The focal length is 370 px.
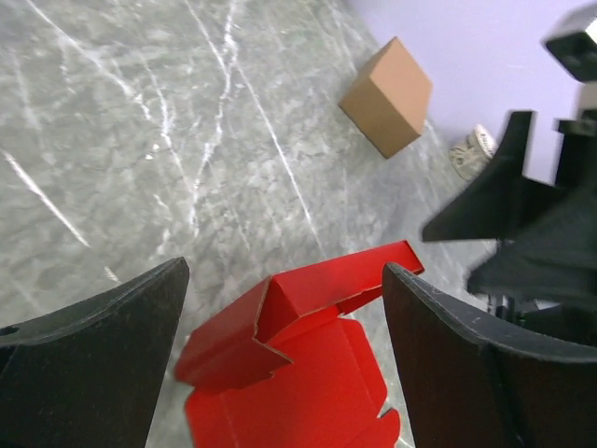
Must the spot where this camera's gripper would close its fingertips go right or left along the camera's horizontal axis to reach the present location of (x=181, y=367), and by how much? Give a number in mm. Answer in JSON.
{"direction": "left", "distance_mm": 55}

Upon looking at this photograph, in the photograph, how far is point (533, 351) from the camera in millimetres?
63

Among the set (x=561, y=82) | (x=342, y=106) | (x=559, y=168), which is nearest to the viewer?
(x=559, y=168)

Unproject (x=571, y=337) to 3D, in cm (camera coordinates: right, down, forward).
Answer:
(32.9, 13.3, 43.3)

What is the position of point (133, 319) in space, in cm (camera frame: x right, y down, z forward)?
(-4.6, 2.6, 10.3)

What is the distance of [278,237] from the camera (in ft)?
0.940

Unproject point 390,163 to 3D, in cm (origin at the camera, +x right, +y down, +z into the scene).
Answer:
(11.9, -8.0, 46.5)

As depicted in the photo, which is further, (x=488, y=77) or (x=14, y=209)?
(x=488, y=77)

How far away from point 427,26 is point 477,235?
0.486m

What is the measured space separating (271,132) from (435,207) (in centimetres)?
27.3

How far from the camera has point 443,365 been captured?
0.281 feet

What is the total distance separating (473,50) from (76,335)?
2.302 ft

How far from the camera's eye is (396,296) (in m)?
0.126

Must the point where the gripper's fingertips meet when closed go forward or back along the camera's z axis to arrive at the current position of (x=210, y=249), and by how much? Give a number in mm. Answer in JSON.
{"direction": "forward", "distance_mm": 93}

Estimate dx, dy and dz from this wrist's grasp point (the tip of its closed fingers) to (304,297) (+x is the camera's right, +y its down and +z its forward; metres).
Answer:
(0.009, 0.013, 0.010)

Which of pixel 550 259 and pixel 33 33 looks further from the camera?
pixel 33 33

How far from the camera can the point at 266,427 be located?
0.216m

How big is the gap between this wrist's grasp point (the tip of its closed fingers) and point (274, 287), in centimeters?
1.3

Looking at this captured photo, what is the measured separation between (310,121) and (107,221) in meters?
0.240

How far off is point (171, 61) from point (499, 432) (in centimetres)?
31.3

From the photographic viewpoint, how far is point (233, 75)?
0.334 m

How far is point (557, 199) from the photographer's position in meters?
0.245

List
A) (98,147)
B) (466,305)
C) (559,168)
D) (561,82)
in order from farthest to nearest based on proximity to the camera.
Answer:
(561,82), (559,168), (98,147), (466,305)

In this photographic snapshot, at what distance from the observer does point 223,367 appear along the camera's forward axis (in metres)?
0.170

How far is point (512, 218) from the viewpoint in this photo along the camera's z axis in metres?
0.283

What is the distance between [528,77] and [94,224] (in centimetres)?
66.5

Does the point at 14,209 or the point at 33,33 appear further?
the point at 33,33
